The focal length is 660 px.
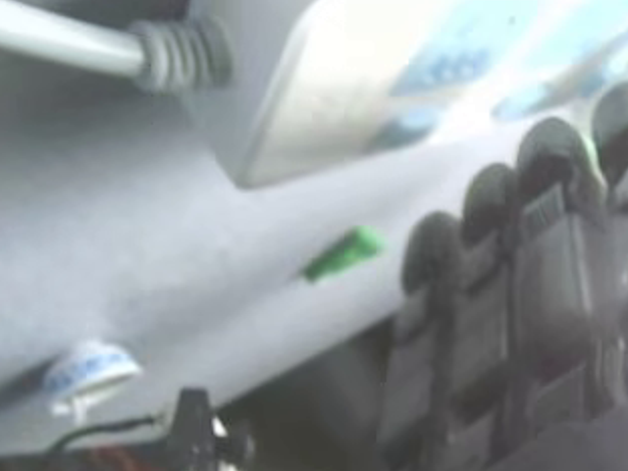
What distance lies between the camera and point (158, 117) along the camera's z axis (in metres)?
0.191

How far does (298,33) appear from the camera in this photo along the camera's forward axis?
125 mm

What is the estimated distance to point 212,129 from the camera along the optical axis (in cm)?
16.0

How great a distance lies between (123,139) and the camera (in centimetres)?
19.3

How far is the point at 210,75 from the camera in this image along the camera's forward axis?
0.471ft

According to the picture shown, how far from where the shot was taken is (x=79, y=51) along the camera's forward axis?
0.130 metres

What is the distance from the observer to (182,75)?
141 millimetres

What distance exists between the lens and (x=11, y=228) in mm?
208

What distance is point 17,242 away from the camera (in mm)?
216
